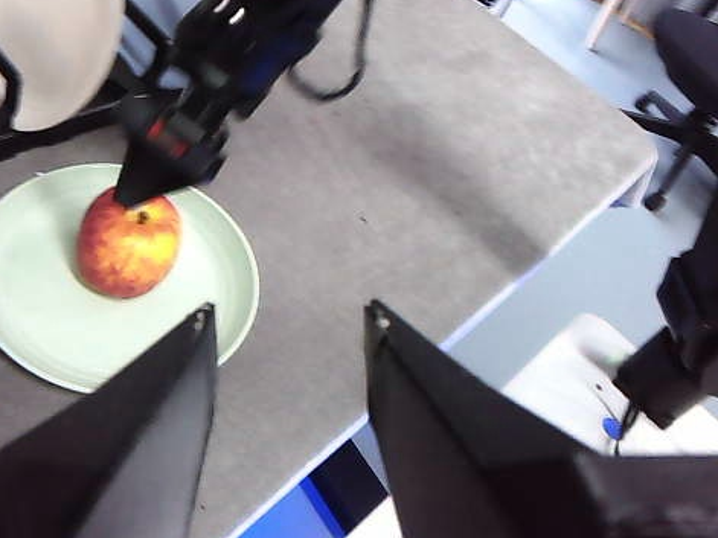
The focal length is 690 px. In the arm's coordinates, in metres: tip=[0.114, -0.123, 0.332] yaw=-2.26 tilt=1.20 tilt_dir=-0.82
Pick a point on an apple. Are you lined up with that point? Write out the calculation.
Apple: pixel (125, 244)
Going straight down, the gripper lands: below the image
Gap right in the image ~ -0.032 m
Gap up in the image ~ 0.237 m
Image right, in the arm's axes = (cos(yaw), sin(yaw)) = (cos(-2.26), sin(-2.26)) = (-0.636, -0.772)
Image up, in the arm's axes = (-sin(yaw), cos(yaw)) = (0.772, -0.636)
Move = gap right * image right + gap up * image up = -0.032 * (-0.636, -0.772) + 0.237 * (0.772, -0.636) = (0.203, -0.126) m
Target = tip + move = (0.114, -0.123) + (0.203, -0.126) = (0.317, -0.249) m
Distance to move = sqrt(0.203**2 + (-0.126)**2) = 0.239 m
Lined up (within 0.02 m)? 0.239 >= 0.02, so no
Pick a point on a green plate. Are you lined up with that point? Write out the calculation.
Green plate: pixel (72, 336)
Going straight down, the gripper lands: below the image
Gap right in the image ~ -0.052 m
Gap up in the image ~ 0.202 m
Image right, in the arm's axes = (cos(yaw), sin(yaw)) = (cos(-2.26), sin(-2.26)) = (-0.636, -0.772)
Image up, in the arm's axes = (-sin(yaw), cos(yaw)) = (0.772, -0.636)
Move = gap right * image right + gap up * image up = -0.052 * (-0.636, -0.772) + 0.202 * (0.772, -0.636) = (0.189, -0.088) m
Target = tip + move = (0.114, -0.123) + (0.189, -0.088) = (0.303, -0.211) m
Distance to move = sqrt(0.189**2 + (-0.088)**2) = 0.208 m
Lined up (within 0.02 m)? 0.208 >= 0.02, so no
